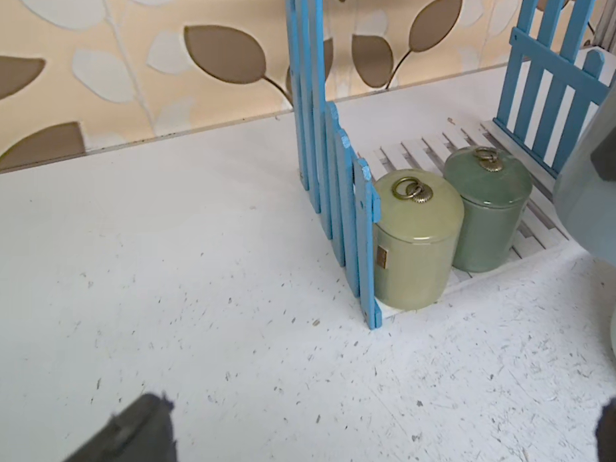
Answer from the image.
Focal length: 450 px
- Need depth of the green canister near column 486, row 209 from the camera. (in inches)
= 13.9
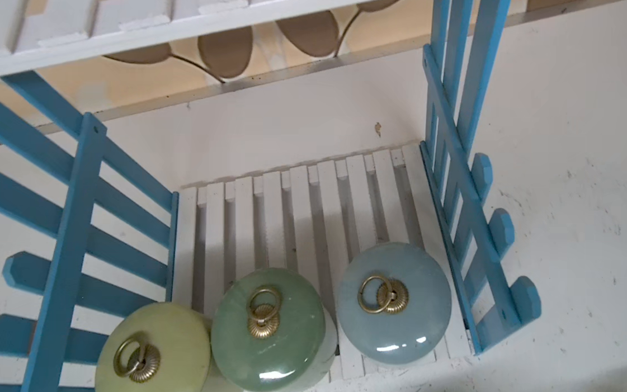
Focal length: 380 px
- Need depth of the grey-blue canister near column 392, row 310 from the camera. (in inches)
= 9.7
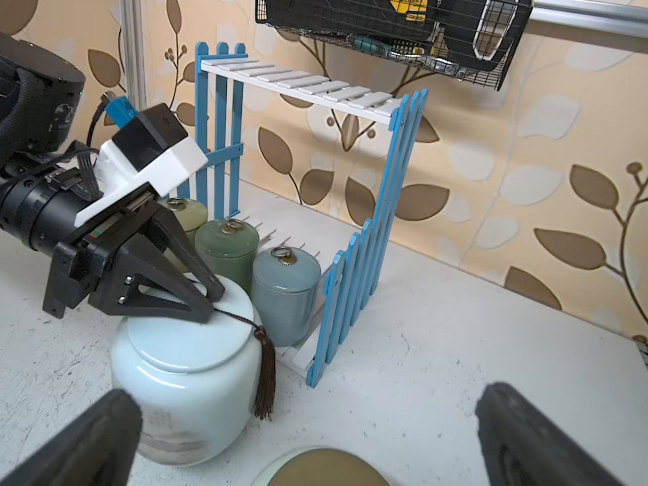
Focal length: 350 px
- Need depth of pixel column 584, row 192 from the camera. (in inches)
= 22.4
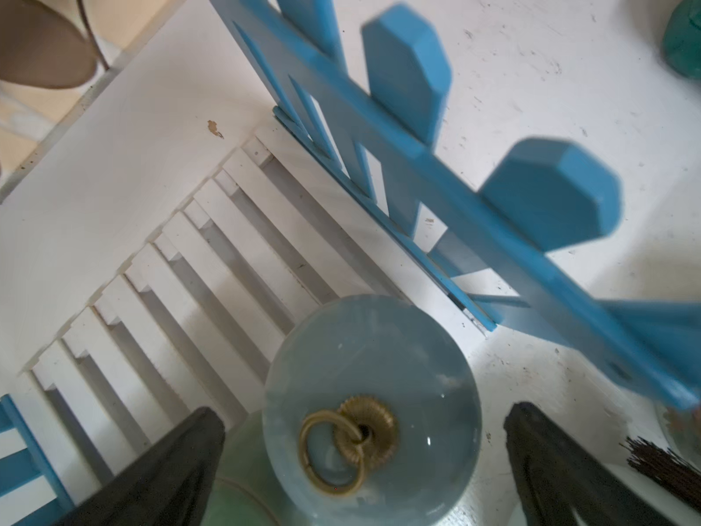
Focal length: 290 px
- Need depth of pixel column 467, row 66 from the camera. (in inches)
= 9.2
